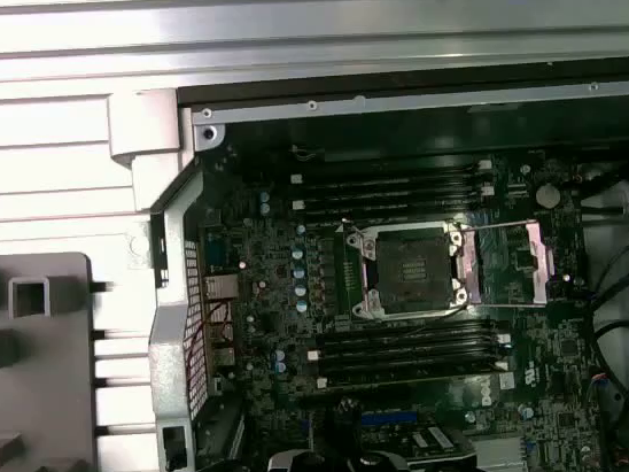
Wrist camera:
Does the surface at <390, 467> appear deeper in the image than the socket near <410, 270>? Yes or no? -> No.
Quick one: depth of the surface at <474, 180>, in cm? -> About 37 cm.
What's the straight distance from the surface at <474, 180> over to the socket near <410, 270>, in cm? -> About 9 cm.
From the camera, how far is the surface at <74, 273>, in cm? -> About 37 cm.
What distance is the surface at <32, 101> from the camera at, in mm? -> About 381 mm.
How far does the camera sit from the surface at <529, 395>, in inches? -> About 14 in.
